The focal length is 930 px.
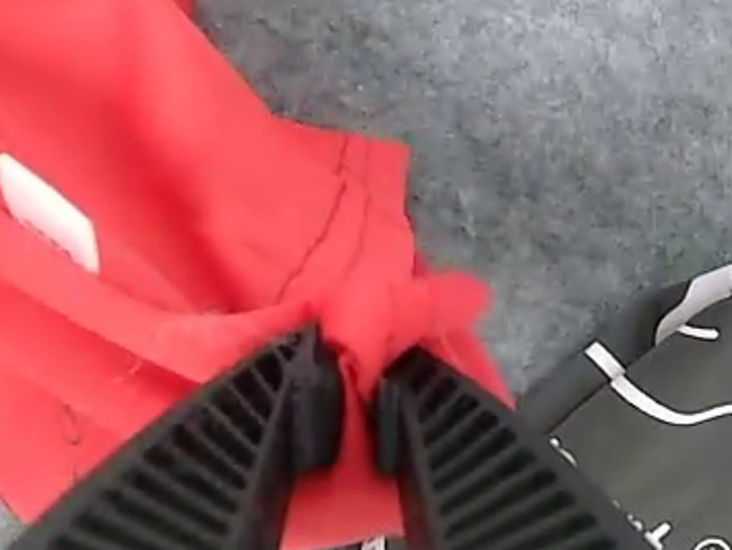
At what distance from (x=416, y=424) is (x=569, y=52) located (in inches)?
8.16

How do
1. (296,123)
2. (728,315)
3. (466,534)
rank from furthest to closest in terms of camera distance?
(296,123) → (728,315) → (466,534)

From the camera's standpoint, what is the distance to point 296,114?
281 millimetres

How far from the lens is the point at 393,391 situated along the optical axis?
0.125 m

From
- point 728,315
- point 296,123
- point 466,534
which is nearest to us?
point 466,534

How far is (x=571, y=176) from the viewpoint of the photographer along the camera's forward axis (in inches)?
11.76

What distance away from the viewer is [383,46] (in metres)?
0.283

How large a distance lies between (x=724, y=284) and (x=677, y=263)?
0.187ft

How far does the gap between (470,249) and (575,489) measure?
199 millimetres

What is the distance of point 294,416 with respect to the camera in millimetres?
122

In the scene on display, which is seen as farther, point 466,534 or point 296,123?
point 296,123

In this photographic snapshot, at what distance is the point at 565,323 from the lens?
11.99 inches

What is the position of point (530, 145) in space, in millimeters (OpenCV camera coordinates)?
(53, -41, 295)

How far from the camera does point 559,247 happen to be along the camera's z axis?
0.988 ft

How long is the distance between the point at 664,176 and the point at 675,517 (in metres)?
0.108

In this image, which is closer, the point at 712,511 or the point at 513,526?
the point at 513,526

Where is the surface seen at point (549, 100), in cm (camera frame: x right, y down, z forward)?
(5.9, -5.6, 29.4)

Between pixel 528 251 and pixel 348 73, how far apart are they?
0.266 feet

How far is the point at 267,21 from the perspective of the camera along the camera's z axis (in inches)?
10.87

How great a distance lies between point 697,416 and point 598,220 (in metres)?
0.074

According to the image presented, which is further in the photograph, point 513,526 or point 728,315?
point 728,315

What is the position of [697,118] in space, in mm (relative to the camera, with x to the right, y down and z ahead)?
(111, -52, 304)

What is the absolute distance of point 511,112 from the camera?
0.959 ft
